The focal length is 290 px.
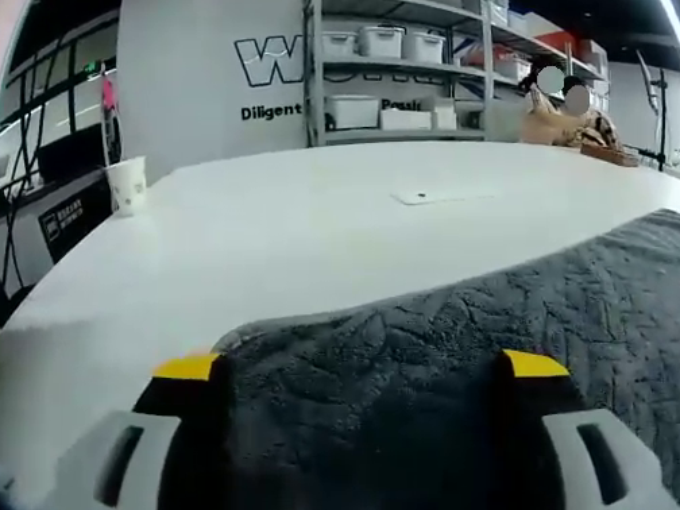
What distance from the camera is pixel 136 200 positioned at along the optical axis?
35.7 cm

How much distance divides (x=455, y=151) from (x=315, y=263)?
637 millimetres

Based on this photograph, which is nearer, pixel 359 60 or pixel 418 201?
pixel 418 201

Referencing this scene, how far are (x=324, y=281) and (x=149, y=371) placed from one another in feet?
0.395

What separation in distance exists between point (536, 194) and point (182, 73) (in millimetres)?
2631

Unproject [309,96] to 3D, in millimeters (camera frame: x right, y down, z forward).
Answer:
(-279, -1347, 2167)

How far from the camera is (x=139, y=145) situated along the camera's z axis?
1.926 metres

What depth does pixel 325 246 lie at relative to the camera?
229 mm

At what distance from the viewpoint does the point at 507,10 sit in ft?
5.585

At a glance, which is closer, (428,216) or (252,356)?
(252,356)

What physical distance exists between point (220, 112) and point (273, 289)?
2.467 m

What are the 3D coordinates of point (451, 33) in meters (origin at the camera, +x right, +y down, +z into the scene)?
(1.155, -2.339, 2.171)

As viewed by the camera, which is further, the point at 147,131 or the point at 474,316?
the point at 147,131

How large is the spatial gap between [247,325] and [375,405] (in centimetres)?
7.8

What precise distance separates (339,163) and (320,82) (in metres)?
1.454

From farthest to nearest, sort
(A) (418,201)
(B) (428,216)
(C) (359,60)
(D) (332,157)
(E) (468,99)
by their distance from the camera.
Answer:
(E) (468,99) → (C) (359,60) → (D) (332,157) → (A) (418,201) → (B) (428,216)

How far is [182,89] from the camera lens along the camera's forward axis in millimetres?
1864

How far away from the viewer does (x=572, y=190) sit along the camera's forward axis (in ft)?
1.133

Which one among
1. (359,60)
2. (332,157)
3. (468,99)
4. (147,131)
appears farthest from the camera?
(468,99)

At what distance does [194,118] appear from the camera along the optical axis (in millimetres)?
2019

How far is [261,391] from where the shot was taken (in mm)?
104

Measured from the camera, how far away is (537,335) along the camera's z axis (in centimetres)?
11.5

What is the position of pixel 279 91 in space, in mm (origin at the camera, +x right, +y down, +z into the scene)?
(-542, -1398, 2134)
